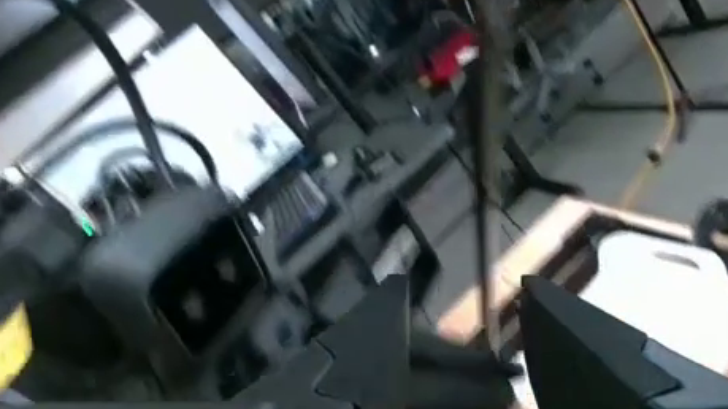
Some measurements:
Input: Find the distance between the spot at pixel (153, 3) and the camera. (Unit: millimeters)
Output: 3146 millimeters
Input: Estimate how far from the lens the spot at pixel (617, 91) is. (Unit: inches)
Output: 112.4 inches
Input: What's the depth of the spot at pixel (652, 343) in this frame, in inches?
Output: 2.7 inches
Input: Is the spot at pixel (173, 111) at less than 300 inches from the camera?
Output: yes
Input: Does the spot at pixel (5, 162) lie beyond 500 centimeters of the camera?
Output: no
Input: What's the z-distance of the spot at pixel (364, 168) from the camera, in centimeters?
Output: 108.2 centimeters
